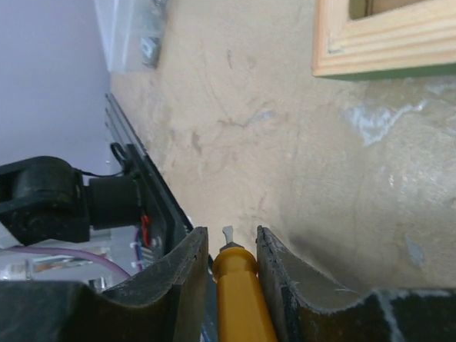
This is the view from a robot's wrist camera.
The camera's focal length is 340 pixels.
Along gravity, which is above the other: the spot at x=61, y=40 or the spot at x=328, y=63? The spot at x=61, y=40 is higher.
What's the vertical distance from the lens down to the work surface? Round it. The camera is at 0.10 m.
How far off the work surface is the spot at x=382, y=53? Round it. Its height is 0.02 m.
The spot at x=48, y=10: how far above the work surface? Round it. Its height is 0.09 m.
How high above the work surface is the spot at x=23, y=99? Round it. It's 0.14 m up.
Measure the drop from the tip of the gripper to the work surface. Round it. I'd estimate 0.03 m.
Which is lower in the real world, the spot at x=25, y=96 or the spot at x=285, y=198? The spot at x=285, y=198 is lower.
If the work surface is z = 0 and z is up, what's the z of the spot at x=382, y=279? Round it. Its height is 0.00 m.
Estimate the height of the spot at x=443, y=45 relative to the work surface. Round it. It's 0.02 m up.
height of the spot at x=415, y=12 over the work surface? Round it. Its height is 0.02 m.
